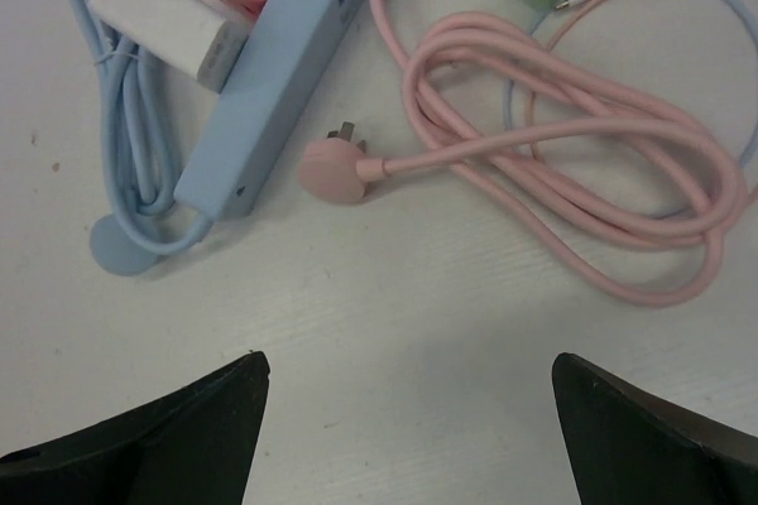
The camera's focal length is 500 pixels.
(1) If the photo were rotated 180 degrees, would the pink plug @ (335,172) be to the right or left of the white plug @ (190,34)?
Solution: left
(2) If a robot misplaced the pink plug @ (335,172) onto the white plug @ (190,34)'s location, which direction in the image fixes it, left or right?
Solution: right
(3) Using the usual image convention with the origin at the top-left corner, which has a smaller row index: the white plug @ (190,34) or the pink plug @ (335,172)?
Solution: the white plug
